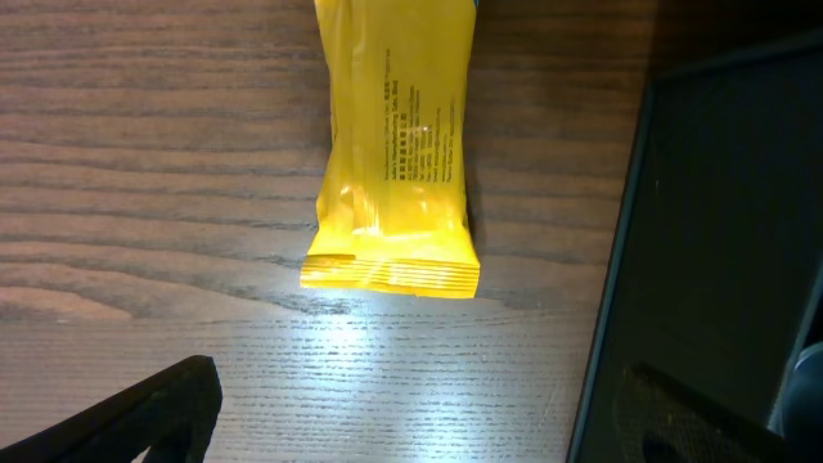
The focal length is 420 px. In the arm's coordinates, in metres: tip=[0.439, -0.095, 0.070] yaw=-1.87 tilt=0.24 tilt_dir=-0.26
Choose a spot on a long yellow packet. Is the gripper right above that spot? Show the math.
Long yellow packet: pixel (392, 239)
Spot straight below the gripper: (413, 289)
Error right in the picture ≈ -0.007 m
Error up in the picture ≈ 0.020 m
Picture right, in the arm's axes = (cos(yaw), sin(yaw)) = (cos(-1.87), sin(-1.87)) = (-0.295, -0.956)
Picture up, in the arm's axes = (-sin(yaw), cos(yaw)) = (0.956, -0.295)
Move = error right × picture right + error up × picture up = -0.007 × (-0.295, -0.956) + 0.020 × (0.956, -0.295) = (0.021, 0.001) m
Target = tip + move = (0.439, -0.095) + (0.021, 0.001) = (0.460, -0.094) m
Length of the move = √(0.021² + 0.001²) = 0.021 m
Lined up (within 0.02 m)? 0.021 ≥ 0.02, so no
